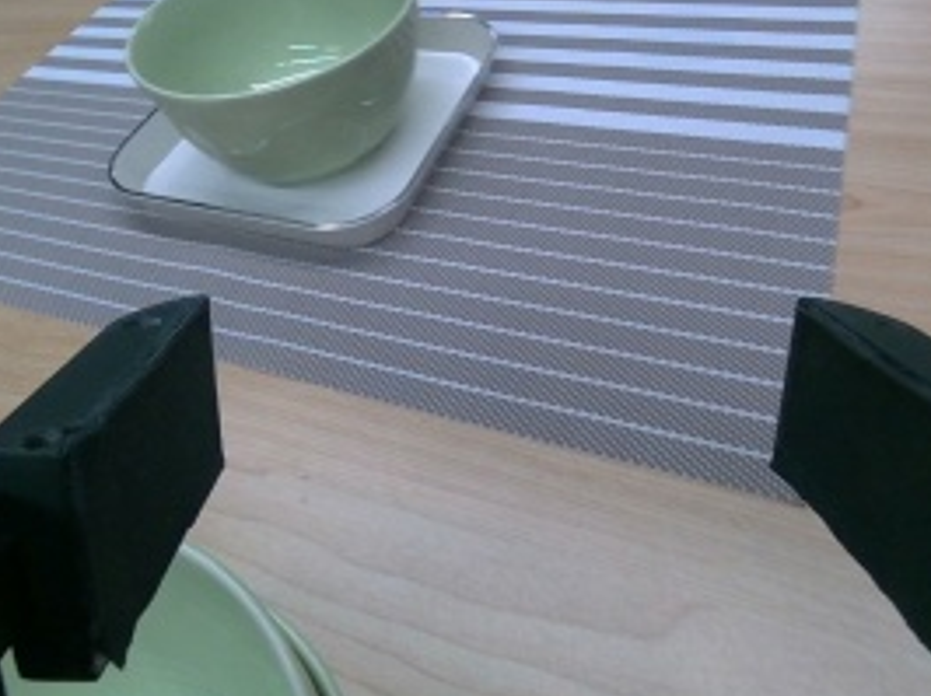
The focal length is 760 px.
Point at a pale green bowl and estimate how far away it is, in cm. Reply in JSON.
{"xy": [274, 40], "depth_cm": 36.1}
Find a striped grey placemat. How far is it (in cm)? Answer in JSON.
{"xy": [565, 313], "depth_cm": 26.5}
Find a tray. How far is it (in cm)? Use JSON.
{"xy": [187, 194], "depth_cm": 34.5}
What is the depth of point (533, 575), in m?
0.209
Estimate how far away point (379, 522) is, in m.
0.228
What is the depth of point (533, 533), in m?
0.217
